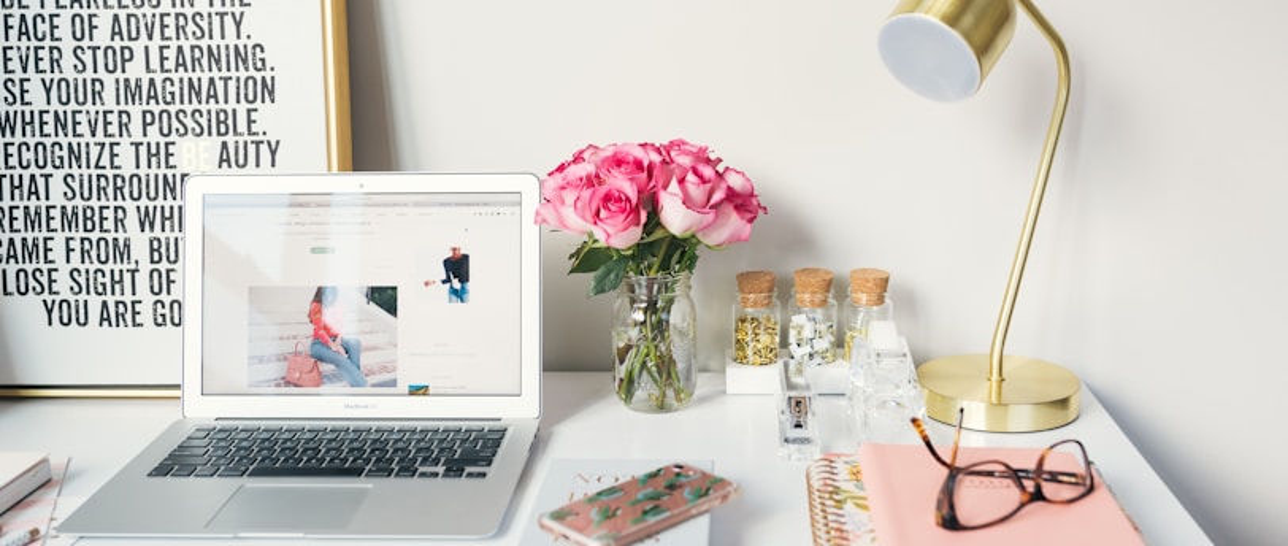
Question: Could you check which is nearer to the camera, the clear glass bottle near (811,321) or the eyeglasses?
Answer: eyeglasses

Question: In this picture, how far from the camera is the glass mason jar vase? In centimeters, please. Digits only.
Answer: 132

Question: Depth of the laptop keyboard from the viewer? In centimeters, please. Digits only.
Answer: 123

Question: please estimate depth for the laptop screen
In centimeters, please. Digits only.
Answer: 130

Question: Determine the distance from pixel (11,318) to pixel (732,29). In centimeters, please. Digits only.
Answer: 75

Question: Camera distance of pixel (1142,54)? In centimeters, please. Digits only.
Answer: 135

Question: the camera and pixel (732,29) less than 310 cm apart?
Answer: Yes

